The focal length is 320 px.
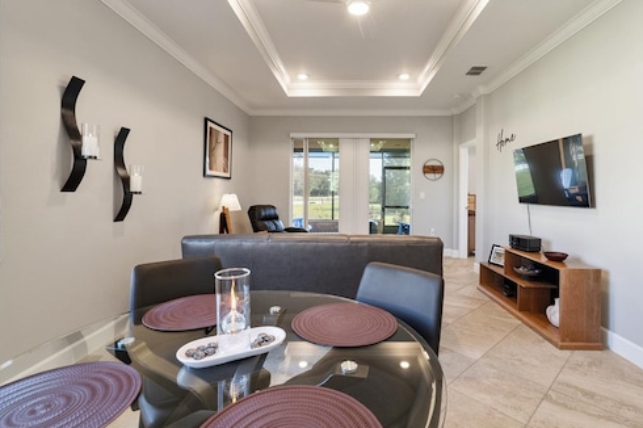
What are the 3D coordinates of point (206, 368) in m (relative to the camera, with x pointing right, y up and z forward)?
(-0.34, -0.47, 1.03)

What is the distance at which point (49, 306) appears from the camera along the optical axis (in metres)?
2.26

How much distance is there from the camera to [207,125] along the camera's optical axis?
4.40 m

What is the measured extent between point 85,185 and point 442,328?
3.10 m

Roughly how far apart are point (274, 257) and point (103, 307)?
138cm

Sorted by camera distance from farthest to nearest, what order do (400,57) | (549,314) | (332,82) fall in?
1. (332,82)
2. (400,57)
3. (549,314)

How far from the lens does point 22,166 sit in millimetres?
2027

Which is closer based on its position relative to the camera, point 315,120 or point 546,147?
point 546,147

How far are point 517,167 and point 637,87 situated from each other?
1.46m

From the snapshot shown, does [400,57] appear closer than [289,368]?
No

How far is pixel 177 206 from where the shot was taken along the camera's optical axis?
381 centimetres

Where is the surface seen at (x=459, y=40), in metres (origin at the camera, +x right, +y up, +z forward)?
(1.44, 1.80, 3.06)

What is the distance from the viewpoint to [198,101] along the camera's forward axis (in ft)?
13.7

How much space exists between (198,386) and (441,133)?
5.93 metres

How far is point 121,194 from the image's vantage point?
286 centimetres

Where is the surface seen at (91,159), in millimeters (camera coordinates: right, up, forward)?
(-1739, 428, 2526)

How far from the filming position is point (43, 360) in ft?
3.46

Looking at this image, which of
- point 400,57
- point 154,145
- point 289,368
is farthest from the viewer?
point 400,57

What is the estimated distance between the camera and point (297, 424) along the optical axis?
72 cm

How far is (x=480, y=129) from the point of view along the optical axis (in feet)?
14.9

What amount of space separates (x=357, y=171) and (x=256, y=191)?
2.05 m

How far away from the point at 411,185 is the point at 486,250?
1.98 m

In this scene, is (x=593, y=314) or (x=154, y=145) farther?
(x=154, y=145)
